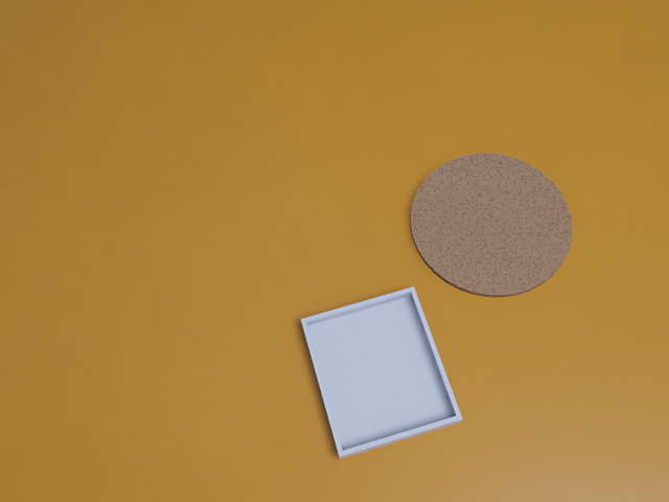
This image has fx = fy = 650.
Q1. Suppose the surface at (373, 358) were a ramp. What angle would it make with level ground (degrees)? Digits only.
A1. 0

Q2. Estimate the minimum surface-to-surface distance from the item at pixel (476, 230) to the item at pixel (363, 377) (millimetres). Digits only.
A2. 19

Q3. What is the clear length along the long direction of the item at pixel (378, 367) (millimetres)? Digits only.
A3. 75

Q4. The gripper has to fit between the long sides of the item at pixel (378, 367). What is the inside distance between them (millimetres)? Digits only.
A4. 64

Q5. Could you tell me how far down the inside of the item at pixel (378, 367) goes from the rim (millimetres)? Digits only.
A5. 8

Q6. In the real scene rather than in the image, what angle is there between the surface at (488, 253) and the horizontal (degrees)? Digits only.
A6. 0

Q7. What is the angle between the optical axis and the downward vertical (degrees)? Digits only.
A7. 25

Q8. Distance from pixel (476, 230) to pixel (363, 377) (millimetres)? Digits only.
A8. 116

